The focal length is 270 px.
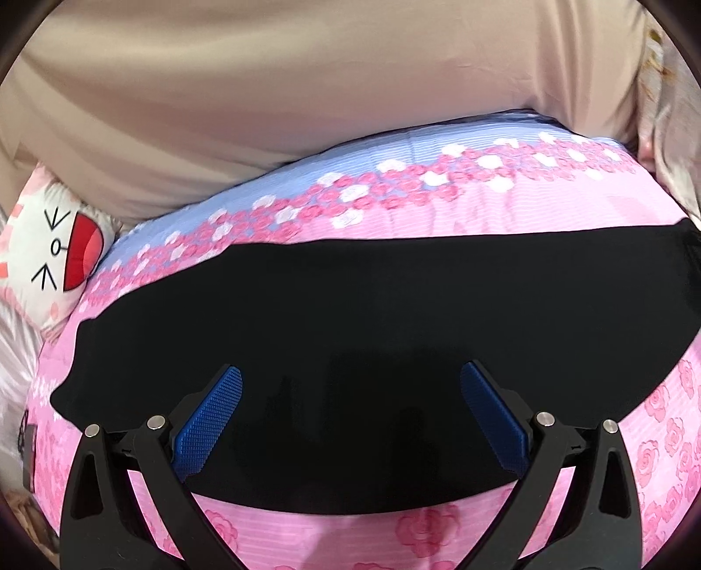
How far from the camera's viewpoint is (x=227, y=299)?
225 mm

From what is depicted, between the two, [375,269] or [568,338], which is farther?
[375,269]

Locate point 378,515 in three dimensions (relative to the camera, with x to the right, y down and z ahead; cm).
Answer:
(1.6, 12.5, 10.6)

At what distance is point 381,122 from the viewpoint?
1.149ft

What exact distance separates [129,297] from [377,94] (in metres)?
0.429

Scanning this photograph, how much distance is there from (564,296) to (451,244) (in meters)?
0.102

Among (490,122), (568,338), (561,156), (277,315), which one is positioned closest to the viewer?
(568,338)

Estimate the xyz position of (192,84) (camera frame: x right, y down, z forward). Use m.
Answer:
(-0.200, -0.256, 0.228)

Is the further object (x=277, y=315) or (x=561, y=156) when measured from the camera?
(x=561, y=156)

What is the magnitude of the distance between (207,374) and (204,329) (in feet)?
0.148

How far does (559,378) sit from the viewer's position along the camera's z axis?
0.122m

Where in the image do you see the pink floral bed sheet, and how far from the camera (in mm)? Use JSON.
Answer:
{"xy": [482, 210], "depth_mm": 250}

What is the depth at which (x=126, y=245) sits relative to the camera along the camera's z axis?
465mm

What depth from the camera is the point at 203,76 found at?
0.728 ft

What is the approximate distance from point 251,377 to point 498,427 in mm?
159

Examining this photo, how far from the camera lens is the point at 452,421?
0.129 metres

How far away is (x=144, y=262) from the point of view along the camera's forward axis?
38.2 cm

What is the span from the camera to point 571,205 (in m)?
0.221
